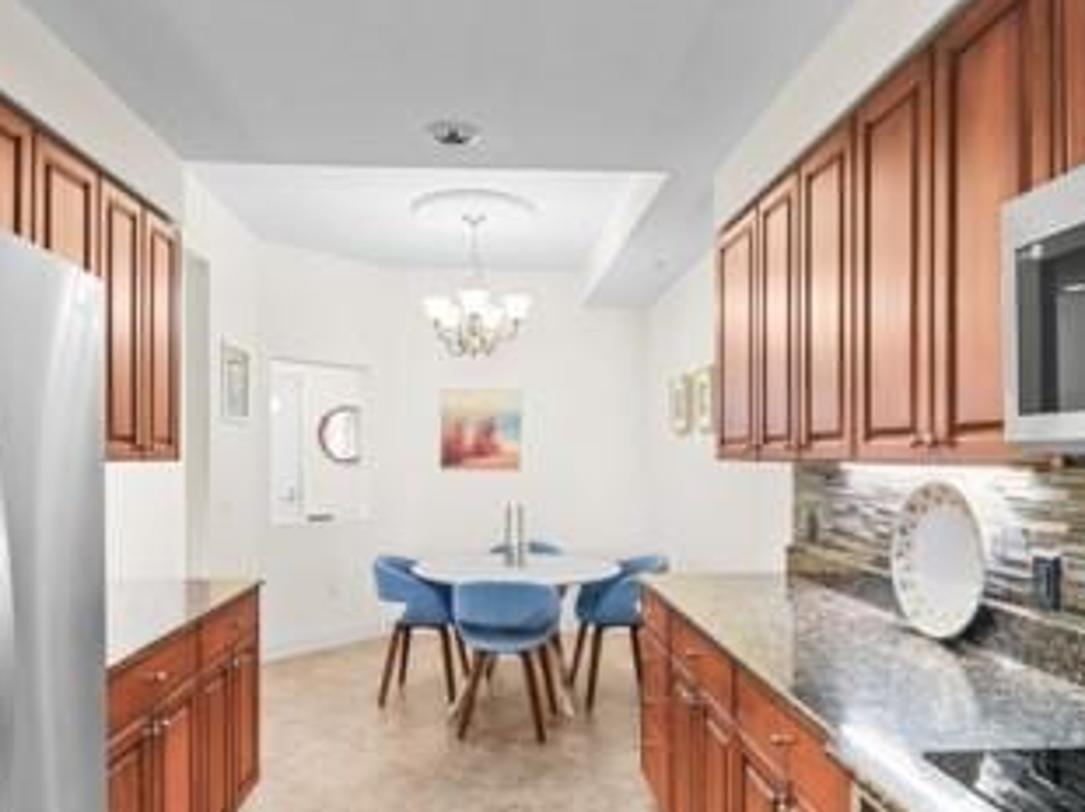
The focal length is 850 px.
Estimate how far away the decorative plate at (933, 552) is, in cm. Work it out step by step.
Opposite edges: (939, 480), (939, 642)
Actual size ≈ 40.0 cm
Apparent size = 642 − 480 = 162 px
Distance = focal length × actual size ÷ apparent size = 850 × 40.0 ÷ 162 = 209.9 cm
